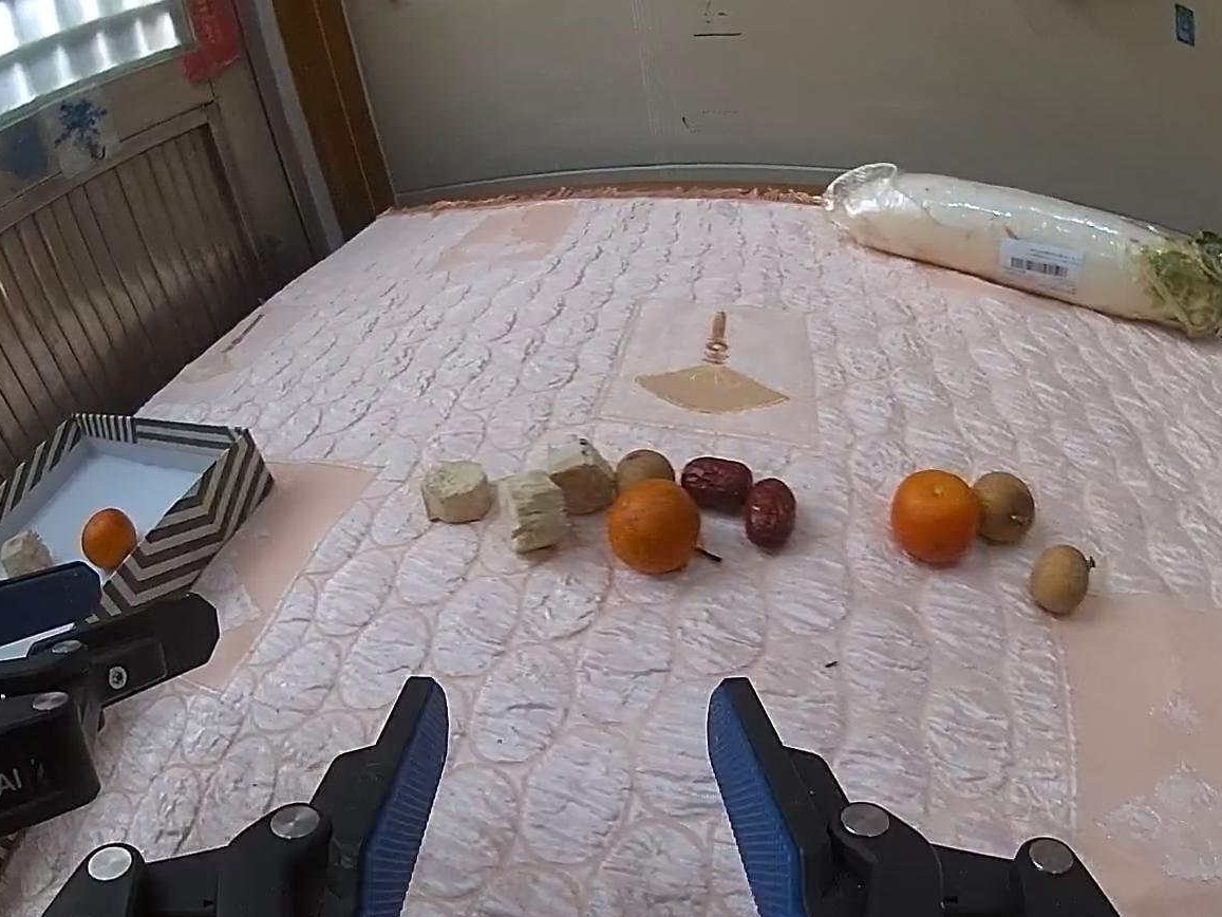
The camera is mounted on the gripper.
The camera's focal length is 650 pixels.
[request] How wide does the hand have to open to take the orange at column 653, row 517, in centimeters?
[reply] 3.1 centimetres
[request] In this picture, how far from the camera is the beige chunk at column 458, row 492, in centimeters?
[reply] 26.1 centimetres
